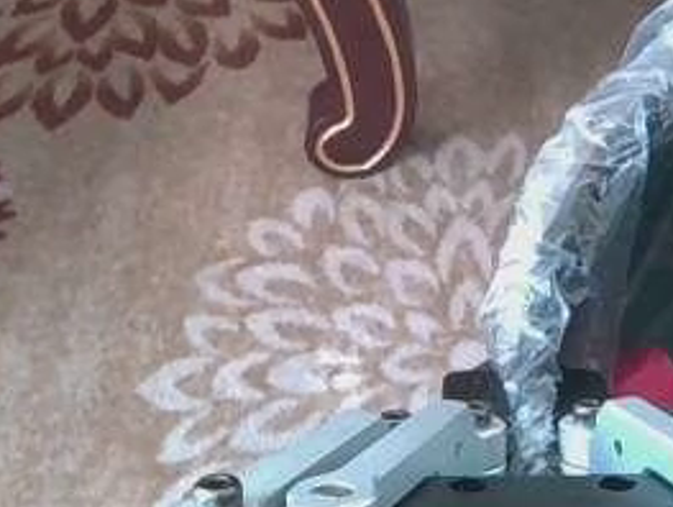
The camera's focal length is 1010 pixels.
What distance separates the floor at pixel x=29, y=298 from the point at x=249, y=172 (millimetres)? 200 millimetres
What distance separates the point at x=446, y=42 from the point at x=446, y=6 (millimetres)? 57 millimetres
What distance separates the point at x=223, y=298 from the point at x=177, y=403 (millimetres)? 92 millimetres
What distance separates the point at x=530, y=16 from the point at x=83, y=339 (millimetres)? 511 millimetres
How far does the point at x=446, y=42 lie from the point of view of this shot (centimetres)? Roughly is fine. 96 centimetres
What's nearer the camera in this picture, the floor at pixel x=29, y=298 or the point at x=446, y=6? the floor at pixel x=29, y=298
